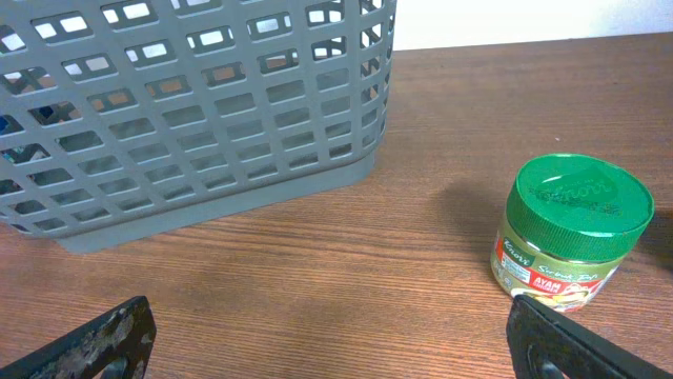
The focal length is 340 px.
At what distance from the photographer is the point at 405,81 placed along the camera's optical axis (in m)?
0.48

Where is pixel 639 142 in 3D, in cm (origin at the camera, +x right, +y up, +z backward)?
(29.7, 4.4, -32.8)

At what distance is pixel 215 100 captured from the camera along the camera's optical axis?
24.2 cm

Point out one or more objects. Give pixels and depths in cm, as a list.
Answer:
- jar (569,232): 17.4 cm

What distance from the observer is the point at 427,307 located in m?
0.24

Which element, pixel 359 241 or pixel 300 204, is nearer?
pixel 359 241

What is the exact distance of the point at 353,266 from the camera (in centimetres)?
27.1

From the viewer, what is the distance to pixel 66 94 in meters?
0.21

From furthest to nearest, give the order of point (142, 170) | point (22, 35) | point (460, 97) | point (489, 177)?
point (460, 97) > point (489, 177) > point (142, 170) > point (22, 35)

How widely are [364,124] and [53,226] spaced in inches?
11.01

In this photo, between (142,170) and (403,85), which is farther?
(403,85)

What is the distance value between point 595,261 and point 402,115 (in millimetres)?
278

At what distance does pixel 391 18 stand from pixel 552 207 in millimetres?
162

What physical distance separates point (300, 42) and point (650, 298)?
0.922ft

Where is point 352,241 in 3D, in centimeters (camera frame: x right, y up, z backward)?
(1.6, -4.5, -29.0)

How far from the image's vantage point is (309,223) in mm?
312

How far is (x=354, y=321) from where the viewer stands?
23.8 centimetres

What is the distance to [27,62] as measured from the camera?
0.19 meters
